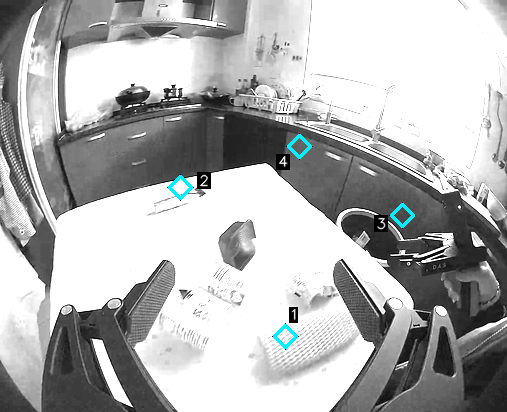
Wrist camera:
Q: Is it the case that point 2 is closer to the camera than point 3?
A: Yes.
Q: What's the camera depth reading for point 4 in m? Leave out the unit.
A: 0.982
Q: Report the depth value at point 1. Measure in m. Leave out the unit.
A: 0.188
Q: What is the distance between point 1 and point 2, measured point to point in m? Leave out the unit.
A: 0.386
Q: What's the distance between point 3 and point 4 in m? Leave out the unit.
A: 0.631
